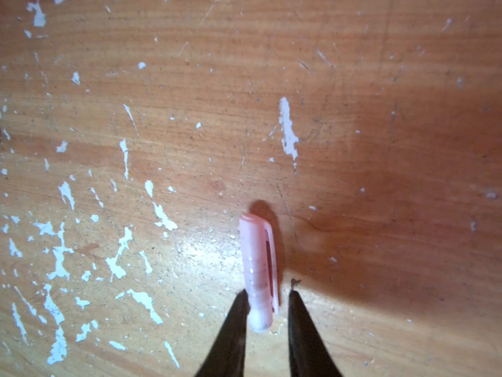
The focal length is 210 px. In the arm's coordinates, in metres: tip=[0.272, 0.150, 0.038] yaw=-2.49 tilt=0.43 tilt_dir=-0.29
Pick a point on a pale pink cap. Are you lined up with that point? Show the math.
Pale pink cap: pixel (259, 260)
Spot straight below the gripper: (276, 275)
Gap right in the picture ≈ -0.007 m
Gap up in the picture ≈ 0.011 m
Picture right, in the arm's axes = (cos(yaw), sin(yaw)) = (cos(-2.49), sin(-2.49)) = (-0.795, -0.606)
Picture up, in the arm's axes = (-sin(yaw), cos(yaw)) = (0.606, -0.795)
Move = gap right * picture right + gap up * picture up = -0.007 * (-0.795, -0.606) + 0.011 * (0.606, -0.795) = (0.012, -0.005) m
New position = tip + move = (0.272, 0.150) + (0.012, -0.005) = (0.284, 0.145) m
Length of the move = sqrt(0.012^2 + (-0.005)^2) = 0.013 m
Lined up (within 0.02 m)? 0.013 < 0.02, so yes
